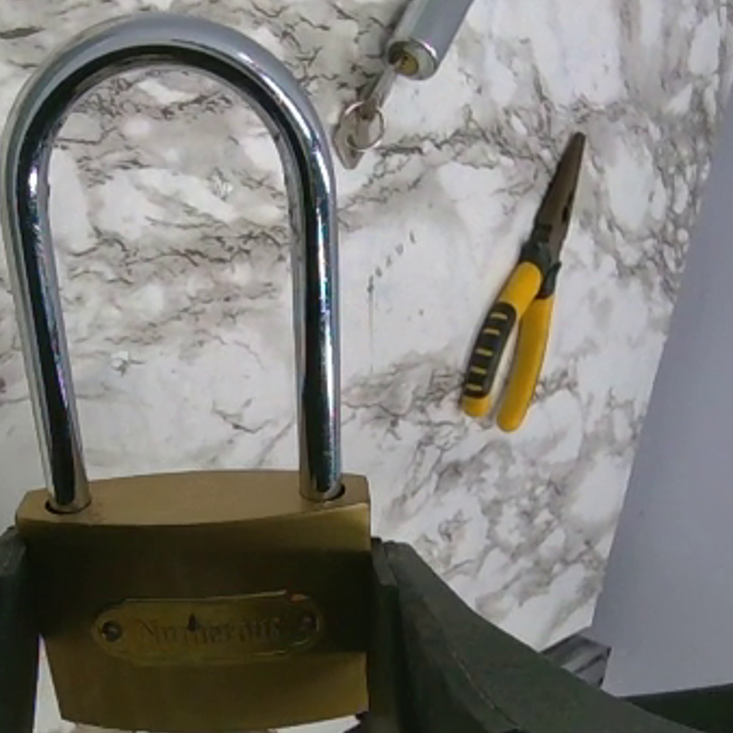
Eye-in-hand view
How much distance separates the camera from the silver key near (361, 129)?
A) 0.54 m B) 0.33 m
B) 0.33 m
